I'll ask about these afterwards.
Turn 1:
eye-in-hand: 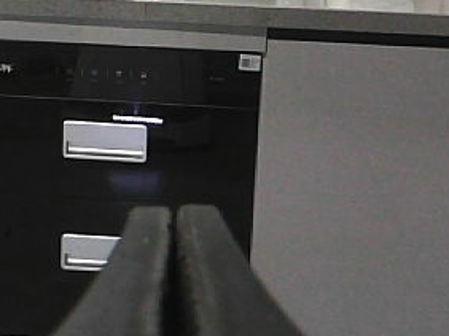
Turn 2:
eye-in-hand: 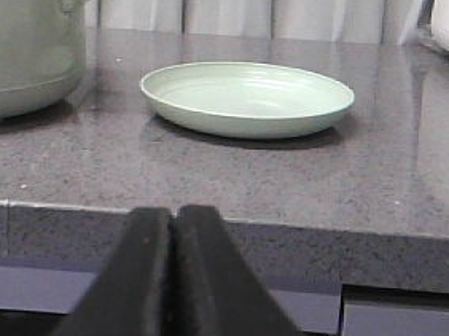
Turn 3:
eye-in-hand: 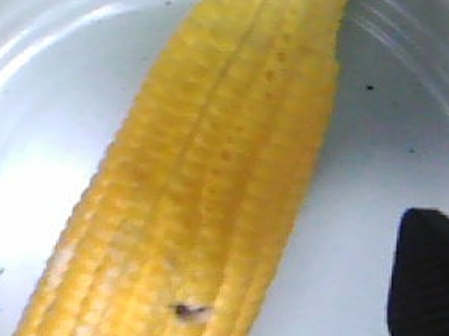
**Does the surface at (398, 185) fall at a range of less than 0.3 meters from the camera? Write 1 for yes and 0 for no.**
1

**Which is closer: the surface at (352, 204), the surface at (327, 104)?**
Looks like the surface at (327, 104).

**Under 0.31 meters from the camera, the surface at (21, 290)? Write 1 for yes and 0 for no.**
1

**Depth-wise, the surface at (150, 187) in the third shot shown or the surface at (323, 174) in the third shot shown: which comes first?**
The nearer one is the surface at (150, 187) in the third shot shown.

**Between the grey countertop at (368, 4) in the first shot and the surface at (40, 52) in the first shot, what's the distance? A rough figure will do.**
Somewhere around 0.6 meters.

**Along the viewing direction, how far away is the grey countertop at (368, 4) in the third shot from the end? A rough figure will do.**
Somewhere near 1.5 meters.

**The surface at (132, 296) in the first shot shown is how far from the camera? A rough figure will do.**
The surface at (132, 296) in the first shot shown sits about 0.1 meters away.

